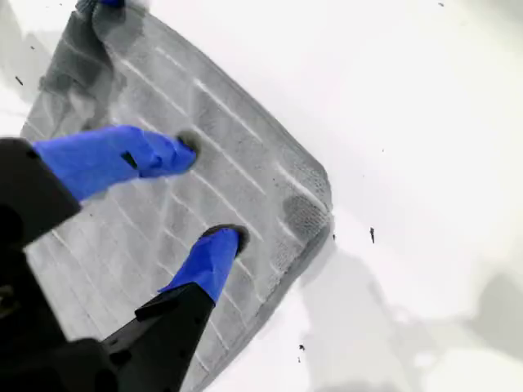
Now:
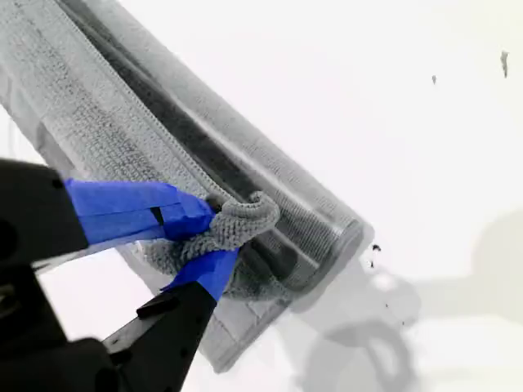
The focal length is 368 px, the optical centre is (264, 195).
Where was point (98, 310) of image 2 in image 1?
out of view
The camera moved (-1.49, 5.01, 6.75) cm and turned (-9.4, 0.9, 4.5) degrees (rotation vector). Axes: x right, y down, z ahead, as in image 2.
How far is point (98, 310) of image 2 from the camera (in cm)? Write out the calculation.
In image 1: out of view, so can't triangulate
Estimated depth ≈ 28.5 cm
